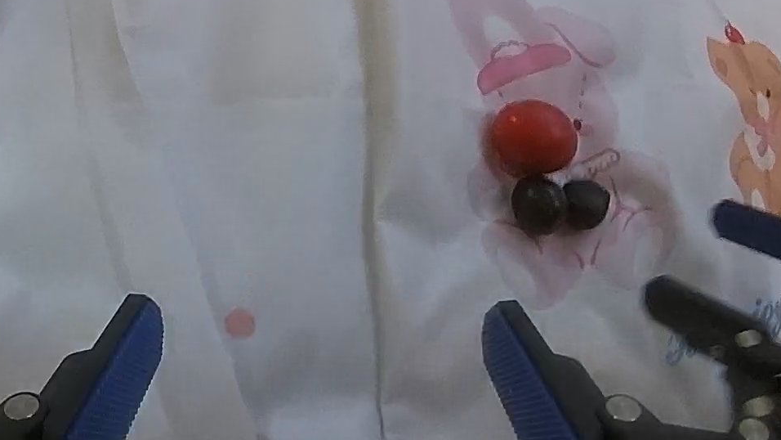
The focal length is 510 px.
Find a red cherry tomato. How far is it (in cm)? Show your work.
Position in the image: (533, 137)
Opposite edges: (529, 99), (536, 173)
Size in the image = sqrt((536 - 529)^2 + (173 - 99)^2) = 74 px
Real size ≈ 3.1 cm
Depth = focal length * real size / size in the image = 510 * 3.1 / 74 = 21.4 cm
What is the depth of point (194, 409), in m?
0.15
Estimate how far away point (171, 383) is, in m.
0.15
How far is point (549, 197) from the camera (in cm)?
19.5
